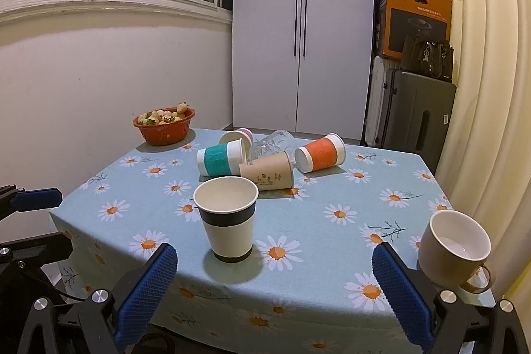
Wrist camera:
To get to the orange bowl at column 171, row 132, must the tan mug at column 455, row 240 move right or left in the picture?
left
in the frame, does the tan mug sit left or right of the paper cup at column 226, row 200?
right
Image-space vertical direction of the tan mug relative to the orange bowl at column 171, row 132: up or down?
down
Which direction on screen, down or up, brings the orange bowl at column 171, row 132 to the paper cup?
down
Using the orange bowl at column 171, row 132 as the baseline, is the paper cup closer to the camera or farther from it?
closer
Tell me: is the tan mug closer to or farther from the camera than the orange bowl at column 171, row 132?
closer
